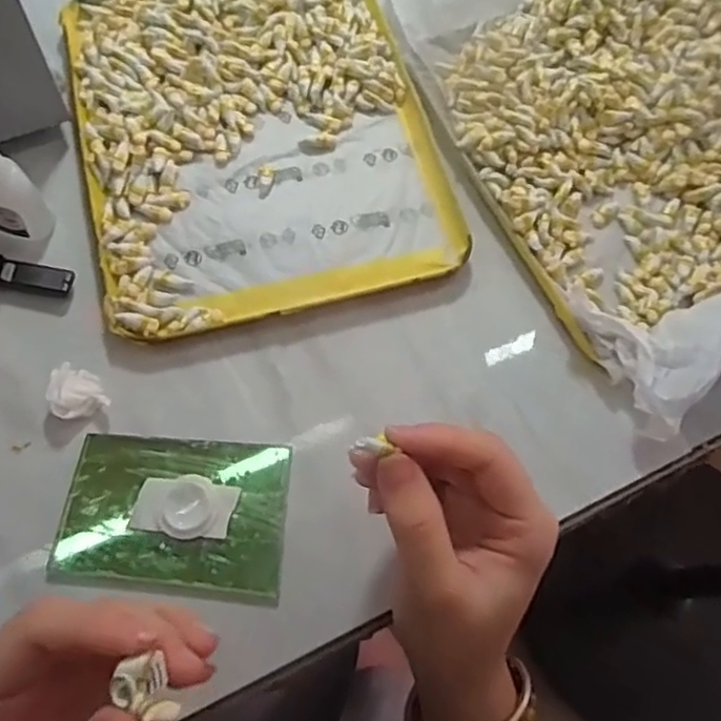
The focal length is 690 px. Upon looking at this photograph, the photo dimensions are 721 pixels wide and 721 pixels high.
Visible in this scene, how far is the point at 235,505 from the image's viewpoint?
0.334 m

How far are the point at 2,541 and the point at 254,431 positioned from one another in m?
0.127

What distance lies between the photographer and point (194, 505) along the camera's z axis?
327mm

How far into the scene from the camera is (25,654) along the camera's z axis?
0.218 meters

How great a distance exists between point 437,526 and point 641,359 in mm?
161

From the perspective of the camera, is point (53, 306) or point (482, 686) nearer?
point (482, 686)

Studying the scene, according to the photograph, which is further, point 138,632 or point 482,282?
point 482,282

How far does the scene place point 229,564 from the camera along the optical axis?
32.6cm

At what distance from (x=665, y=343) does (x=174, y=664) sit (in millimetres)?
280

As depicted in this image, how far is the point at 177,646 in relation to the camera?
0.225 meters

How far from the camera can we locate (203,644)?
24.0 centimetres

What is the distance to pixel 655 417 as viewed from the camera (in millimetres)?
350

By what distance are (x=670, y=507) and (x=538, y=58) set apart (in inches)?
36.38

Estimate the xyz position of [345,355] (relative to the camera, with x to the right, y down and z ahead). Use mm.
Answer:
(-8, -3, 369)

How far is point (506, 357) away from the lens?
0.377m

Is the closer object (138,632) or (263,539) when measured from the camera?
(138,632)

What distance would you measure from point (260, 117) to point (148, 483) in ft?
0.743

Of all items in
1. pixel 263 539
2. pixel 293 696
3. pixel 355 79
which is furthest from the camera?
pixel 293 696

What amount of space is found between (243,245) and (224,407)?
0.300 feet

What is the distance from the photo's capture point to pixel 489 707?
11.85 inches

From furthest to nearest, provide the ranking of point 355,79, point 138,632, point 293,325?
point 355,79 > point 293,325 > point 138,632

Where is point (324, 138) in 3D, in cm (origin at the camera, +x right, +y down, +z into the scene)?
(-2.2, -13.5, 40.7)

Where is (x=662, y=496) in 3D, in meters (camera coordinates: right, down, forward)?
(0.481, 0.214, 1.146)
